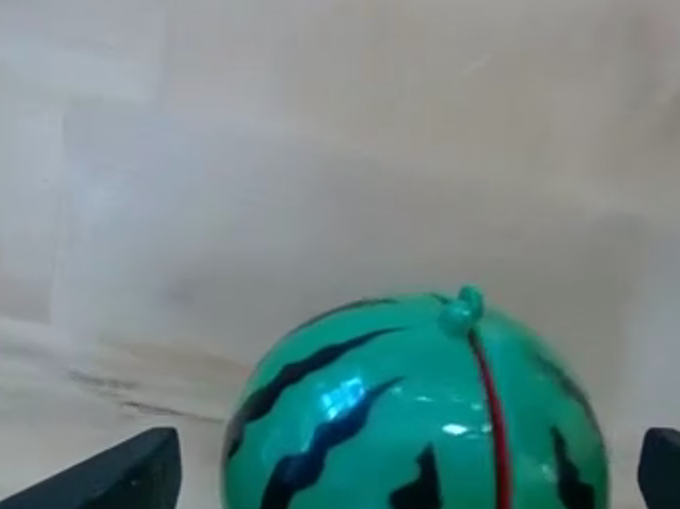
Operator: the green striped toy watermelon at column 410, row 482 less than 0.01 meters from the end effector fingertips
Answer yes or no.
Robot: no
